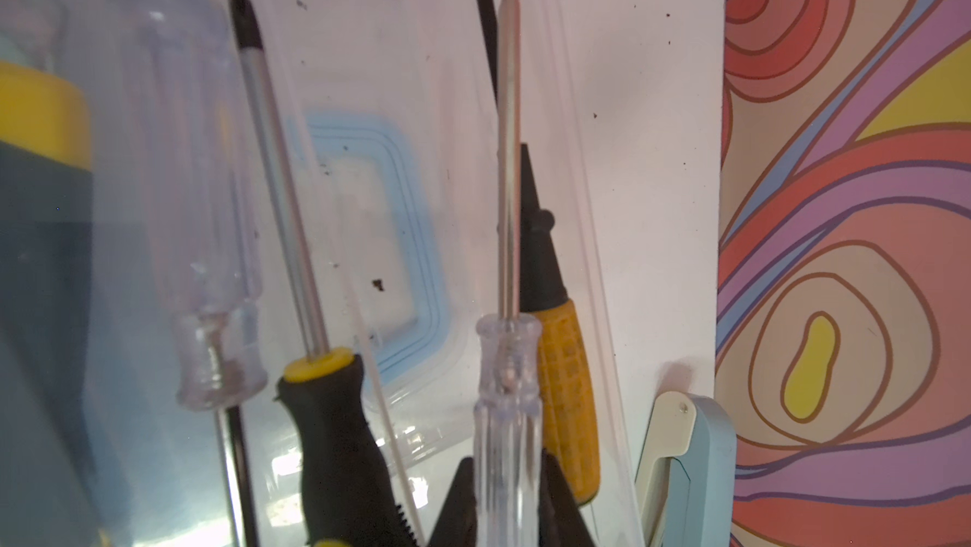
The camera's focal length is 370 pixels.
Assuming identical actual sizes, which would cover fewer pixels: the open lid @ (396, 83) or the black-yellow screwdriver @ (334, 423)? The open lid.
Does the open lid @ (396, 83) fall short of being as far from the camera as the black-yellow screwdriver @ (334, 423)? No.
